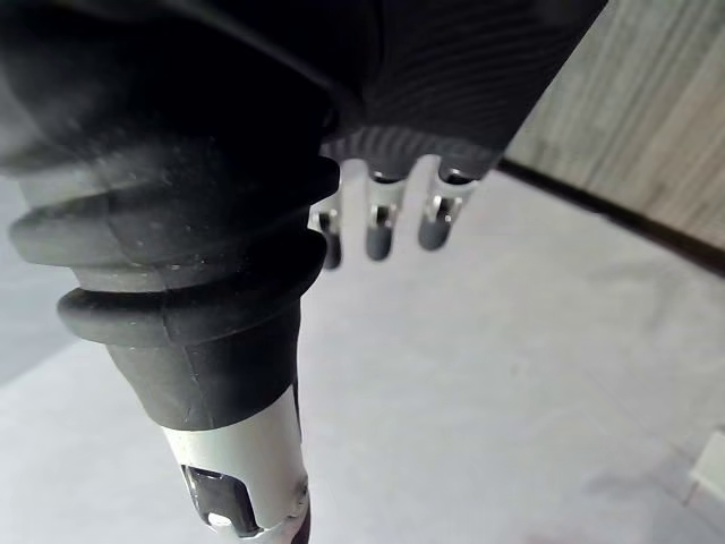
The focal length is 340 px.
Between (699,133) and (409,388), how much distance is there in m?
0.627

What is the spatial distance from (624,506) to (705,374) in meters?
0.258

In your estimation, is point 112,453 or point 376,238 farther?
point 112,453

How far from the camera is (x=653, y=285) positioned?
0.618 meters

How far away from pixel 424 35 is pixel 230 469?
0.097 metres

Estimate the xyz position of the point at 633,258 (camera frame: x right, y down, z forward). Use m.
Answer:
(0.531, -0.048, 0.651)

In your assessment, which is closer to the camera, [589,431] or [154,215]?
[154,215]

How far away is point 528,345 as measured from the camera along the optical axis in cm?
57.3

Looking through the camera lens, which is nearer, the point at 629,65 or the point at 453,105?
the point at 453,105

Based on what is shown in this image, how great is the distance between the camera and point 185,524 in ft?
1.534

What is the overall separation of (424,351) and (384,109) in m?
0.543

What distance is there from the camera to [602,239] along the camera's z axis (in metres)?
0.680

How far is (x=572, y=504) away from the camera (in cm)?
44.7

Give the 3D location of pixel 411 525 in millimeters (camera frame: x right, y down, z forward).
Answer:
(76, 314, 448)

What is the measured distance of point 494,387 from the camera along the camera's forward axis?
53.9 cm

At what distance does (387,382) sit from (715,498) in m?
0.457

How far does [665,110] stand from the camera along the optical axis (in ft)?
1.854

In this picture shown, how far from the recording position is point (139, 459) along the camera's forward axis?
1.702ft

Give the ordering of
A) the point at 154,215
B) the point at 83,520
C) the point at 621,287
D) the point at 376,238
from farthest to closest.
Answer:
1. the point at 621,287
2. the point at 83,520
3. the point at 376,238
4. the point at 154,215

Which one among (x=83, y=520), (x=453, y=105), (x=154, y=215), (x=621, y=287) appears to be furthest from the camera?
(x=621, y=287)

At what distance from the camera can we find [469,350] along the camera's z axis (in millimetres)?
575

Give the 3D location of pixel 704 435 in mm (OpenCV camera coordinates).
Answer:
(500, 216, 479)

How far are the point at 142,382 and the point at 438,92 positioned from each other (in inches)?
3.24
